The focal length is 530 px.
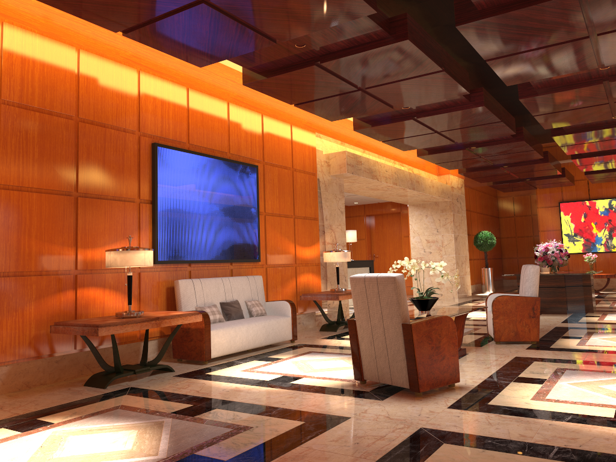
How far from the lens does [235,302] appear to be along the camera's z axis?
6.89 metres

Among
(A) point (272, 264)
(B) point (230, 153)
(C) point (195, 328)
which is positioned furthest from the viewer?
(A) point (272, 264)

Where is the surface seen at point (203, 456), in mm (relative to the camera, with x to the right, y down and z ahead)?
(-592, 1392, 3008)

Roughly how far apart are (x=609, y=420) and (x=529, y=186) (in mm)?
14305

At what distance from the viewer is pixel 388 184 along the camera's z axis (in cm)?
1150

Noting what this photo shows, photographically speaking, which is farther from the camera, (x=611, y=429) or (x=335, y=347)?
(x=335, y=347)

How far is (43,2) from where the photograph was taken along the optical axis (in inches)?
173

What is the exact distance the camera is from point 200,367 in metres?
5.72

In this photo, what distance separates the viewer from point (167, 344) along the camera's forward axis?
5467 millimetres

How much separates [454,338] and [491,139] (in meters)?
6.86

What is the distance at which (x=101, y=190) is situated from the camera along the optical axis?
227 inches

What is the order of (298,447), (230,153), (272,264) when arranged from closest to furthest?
1. (298,447)
2. (230,153)
3. (272,264)

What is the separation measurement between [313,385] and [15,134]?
3.62 meters

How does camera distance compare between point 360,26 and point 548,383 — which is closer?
point 548,383

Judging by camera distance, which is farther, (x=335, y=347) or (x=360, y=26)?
(x=335, y=347)

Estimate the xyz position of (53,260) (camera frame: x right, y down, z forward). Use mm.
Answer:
(-2504, 502, 5239)

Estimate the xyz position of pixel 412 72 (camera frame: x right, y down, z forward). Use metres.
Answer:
(1.24, -1.62, 6.31)

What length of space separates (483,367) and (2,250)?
4.66 meters

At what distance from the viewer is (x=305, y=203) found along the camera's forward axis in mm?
9202

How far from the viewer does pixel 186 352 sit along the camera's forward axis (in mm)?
5993

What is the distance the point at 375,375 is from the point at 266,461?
178cm

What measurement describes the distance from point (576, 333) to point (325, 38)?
5226 millimetres

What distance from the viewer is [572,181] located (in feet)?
54.1
